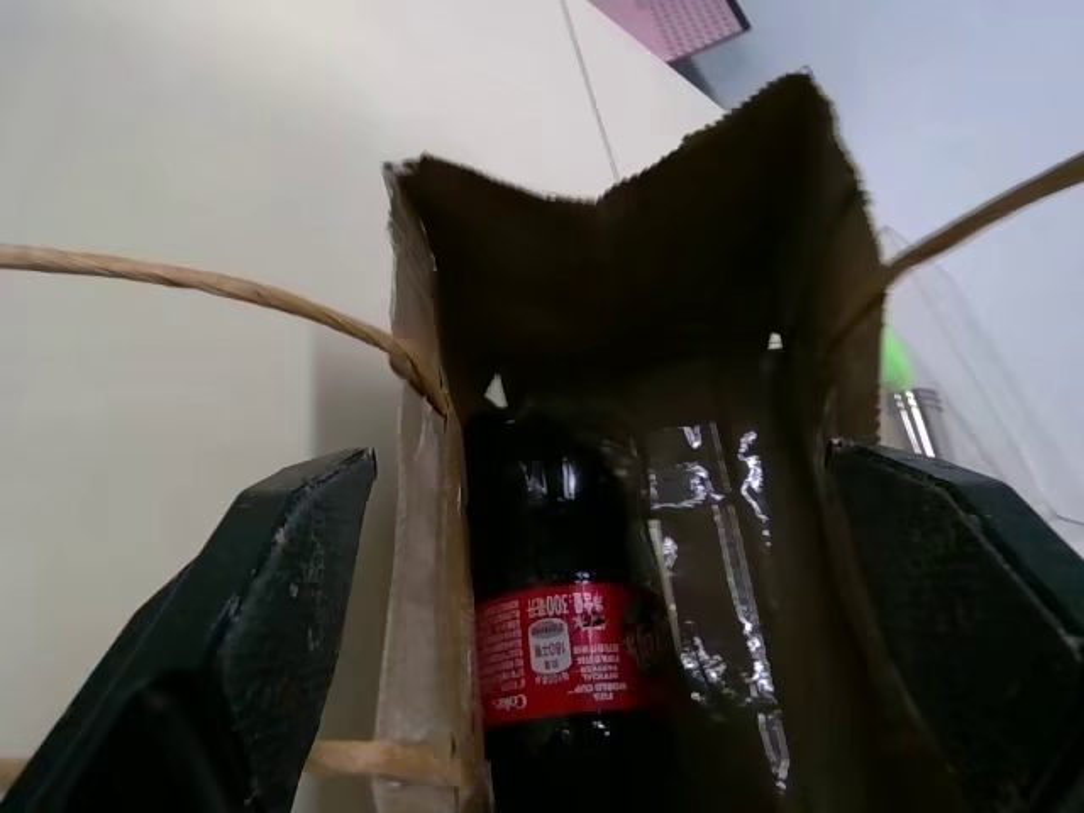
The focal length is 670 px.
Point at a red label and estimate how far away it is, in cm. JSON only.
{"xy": [559, 647], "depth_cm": 16.0}
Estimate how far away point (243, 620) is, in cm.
6.1
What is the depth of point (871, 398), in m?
0.142
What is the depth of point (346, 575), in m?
0.088
